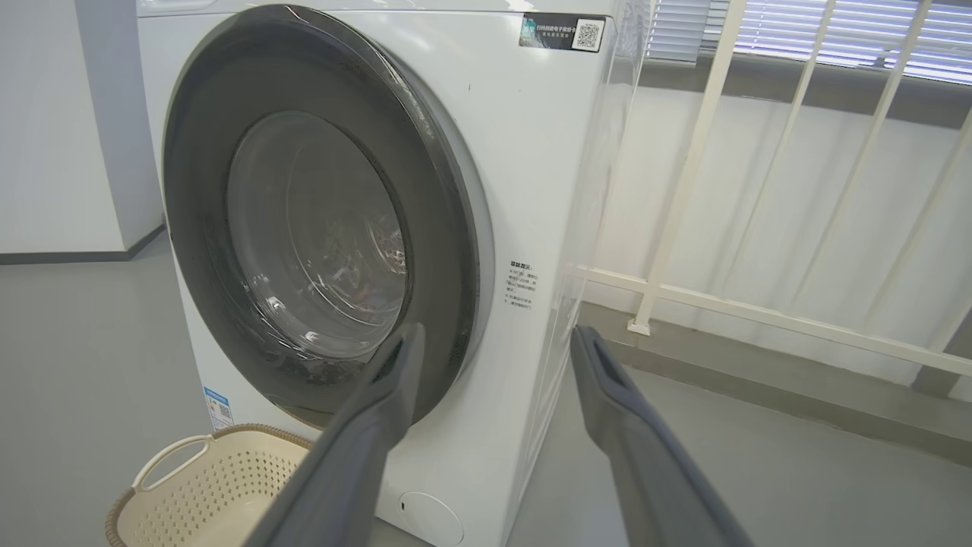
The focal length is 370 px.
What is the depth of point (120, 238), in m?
1.249
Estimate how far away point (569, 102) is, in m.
0.302
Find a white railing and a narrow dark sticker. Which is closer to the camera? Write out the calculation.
White railing: pixel (855, 336), depth: about 92.0 cm
Narrow dark sticker: pixel (551, 31), depth: about 28.9 cm
Compare the depths: 28.9 < 92.0
Closer to the camera: narrow dark sticker
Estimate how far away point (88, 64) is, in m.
1.083
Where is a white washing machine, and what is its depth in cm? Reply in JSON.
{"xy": [386, 131], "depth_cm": 32.4}
